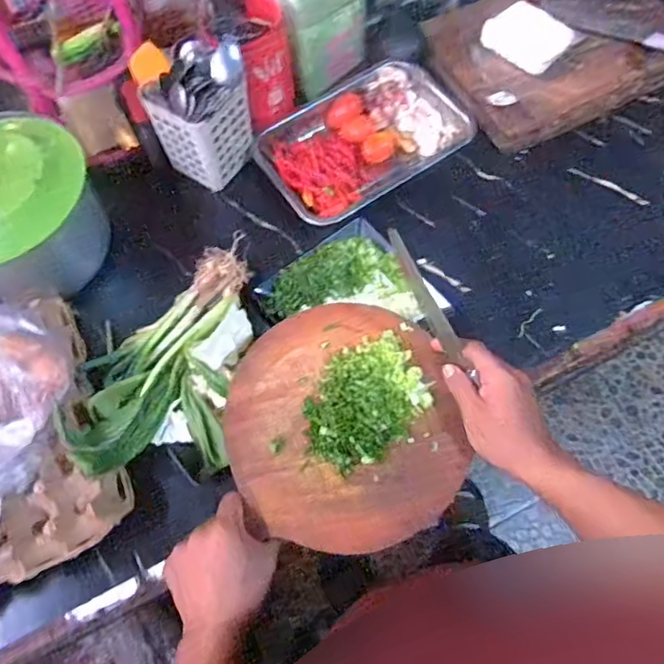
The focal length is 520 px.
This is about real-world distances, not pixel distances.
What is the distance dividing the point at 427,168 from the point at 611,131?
0.291 meters

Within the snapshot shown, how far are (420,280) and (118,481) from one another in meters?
0.455

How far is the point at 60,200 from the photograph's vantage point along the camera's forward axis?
2.101ft

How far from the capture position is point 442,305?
2.283ft

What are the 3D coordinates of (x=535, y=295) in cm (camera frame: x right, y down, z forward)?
(27.3, -4.7, 71.5)

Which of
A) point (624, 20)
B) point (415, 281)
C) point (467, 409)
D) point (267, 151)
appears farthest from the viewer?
point (624, 20)

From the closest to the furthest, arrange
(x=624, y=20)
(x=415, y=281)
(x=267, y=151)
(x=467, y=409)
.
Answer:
(x=467, y=409) < (x=415, y=281) < (x=267, y=151) < (x=624, y=20)

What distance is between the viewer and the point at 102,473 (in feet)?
1.863

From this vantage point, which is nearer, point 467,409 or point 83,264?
point 467,409

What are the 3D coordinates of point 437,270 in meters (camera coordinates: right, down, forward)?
(0.143, -0.083, 0.720)

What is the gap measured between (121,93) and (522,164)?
58.4cm

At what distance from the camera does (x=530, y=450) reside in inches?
18.95

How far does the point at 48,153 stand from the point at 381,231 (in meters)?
0.432

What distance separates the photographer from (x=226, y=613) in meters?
0.451

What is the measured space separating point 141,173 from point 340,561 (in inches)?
24.18

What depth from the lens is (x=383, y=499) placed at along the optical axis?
0.514 metres

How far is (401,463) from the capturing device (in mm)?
523

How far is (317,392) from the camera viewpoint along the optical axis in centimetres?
55.4

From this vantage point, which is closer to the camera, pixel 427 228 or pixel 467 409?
pixel 467 409

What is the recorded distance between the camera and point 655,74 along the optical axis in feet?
2.706

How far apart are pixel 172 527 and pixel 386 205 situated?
506 millimetres

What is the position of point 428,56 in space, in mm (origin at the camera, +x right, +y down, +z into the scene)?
(150, -432, 848)

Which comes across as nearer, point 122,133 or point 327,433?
point 327,433
